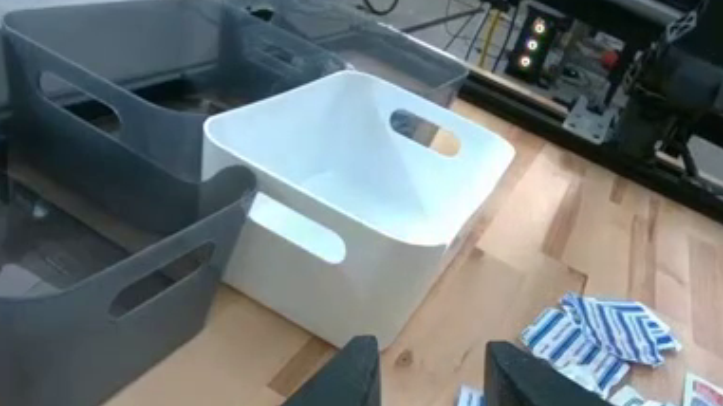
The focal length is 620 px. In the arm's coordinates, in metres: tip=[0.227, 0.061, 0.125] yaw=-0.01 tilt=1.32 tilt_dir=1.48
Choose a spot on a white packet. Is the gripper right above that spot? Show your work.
White packet: at (708, 403)
Spot straight below the gripper: below the picture
Error right in the picture ≈ 0.262 m
Error up in the picture ≈ 0.197 m
Picture right, in the arm's axes = (cos(yaw), sin(yaw)) = (cos(-0.01), sin(-0.01)) = (1.000, -0.010)
Picture up, in the arm's axes = (-sin(yaw), cos(yaw)) = (0.010, 1.000)
Move = error right × picture right + error up × picture up = 0.262 × (1.000, -0.010) + 0.197 × (0.010, 1.000) = (0.264, 0.194) m
New position = tip + move = (0.227, 0.061) + (0.264, 0.194) = (0.491, 0.255) m
Length of the move = √(0.264² + 0.194²) = 0.328 m
Lined up (within 0.02 m)? 0.328 ≥ 0.02, so no
